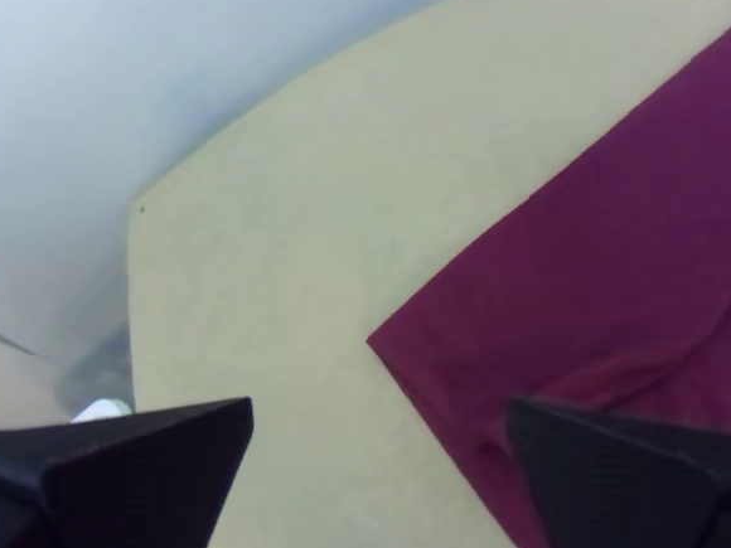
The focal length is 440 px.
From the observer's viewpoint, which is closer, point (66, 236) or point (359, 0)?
point (359, 0)

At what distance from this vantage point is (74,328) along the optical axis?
0.586 m

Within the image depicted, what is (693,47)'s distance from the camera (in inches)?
9.54

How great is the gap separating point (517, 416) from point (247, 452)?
0.721 ft

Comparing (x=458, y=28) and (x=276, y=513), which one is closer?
(x=276, y=513)

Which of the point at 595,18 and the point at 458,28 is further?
the point at 458,28

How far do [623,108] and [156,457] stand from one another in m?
0.321

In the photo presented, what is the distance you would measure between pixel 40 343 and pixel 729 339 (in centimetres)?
84.9

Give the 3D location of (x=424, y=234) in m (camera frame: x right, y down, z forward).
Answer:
(0.037, -0.025, 0.274)

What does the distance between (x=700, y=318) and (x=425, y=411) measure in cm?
15.6

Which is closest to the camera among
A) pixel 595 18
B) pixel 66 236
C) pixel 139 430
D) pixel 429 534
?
pixel 139 430

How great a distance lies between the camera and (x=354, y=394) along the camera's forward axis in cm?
24.9

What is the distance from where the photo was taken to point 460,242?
26.1 centimetres

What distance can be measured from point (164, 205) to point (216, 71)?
0.152 metres

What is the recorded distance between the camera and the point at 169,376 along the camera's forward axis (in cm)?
32.1

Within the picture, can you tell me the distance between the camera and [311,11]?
387 mm

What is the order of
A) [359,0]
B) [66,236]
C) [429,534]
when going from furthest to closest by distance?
[66,236] → [359,0] → [429,534]

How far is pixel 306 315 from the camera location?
28.6 centimetres

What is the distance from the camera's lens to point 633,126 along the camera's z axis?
0.238 m

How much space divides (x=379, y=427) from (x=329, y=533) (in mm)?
71

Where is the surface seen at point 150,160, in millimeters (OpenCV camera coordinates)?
(-247, -133, 446)

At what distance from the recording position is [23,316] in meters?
0.523

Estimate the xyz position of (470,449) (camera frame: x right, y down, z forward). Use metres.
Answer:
(0.054, 0.090, 0.207)
